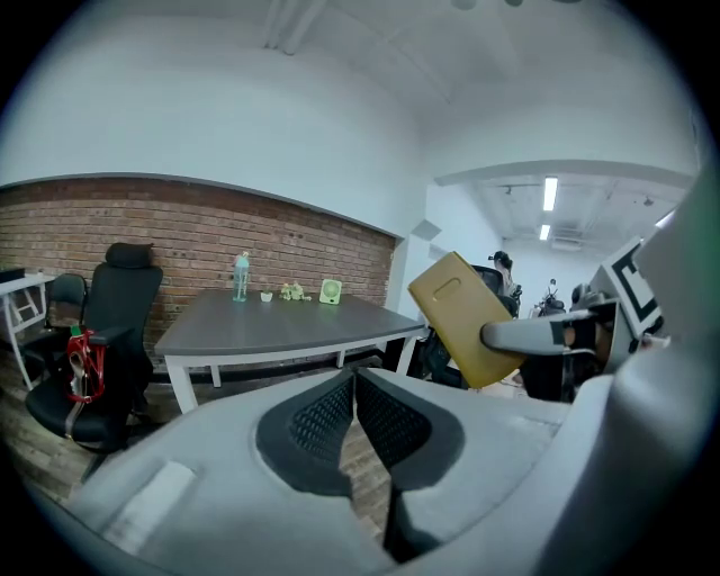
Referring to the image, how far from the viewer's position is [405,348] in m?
1.017

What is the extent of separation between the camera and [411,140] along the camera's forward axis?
1600 millimetres

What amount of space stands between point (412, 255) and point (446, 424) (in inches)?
73.93

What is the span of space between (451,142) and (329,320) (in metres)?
2.231

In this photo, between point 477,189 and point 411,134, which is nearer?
point 411,134

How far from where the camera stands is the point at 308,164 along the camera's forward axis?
1049 mm

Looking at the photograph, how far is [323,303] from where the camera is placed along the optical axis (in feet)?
3.745

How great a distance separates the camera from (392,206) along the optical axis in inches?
62.22

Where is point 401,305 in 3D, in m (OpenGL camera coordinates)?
(0.470, -0.214, -1.817)

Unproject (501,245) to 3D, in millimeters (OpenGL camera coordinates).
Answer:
(4937, 1388, -4770)

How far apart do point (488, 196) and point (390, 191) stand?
324.5 cm

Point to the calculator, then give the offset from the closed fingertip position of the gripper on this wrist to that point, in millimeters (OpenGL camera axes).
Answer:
(461, 316), offset (111, 18, -66)

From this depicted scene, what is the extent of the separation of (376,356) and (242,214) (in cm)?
200.1

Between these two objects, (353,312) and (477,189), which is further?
(477,189)

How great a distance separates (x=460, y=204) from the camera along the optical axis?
8.462 feet

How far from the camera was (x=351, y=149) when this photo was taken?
1210 mm

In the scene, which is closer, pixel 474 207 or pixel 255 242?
pixel 255 242

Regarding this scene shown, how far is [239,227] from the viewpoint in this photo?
99.3 centimetres
